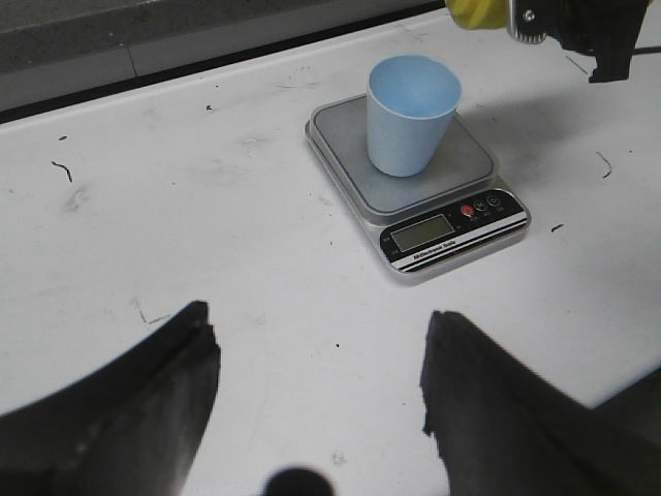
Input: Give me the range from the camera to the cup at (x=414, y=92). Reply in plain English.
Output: The cup at (x=414, y=92) sits about 44.3 cm away.
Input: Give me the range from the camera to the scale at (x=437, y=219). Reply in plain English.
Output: The scale at (x=437, y=219) sits about 44.8 cm away.
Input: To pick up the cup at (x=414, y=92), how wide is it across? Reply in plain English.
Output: My estimate is 6.8 cm.
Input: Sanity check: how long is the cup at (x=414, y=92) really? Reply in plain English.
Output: Roughly 9.9 cm at its longest.
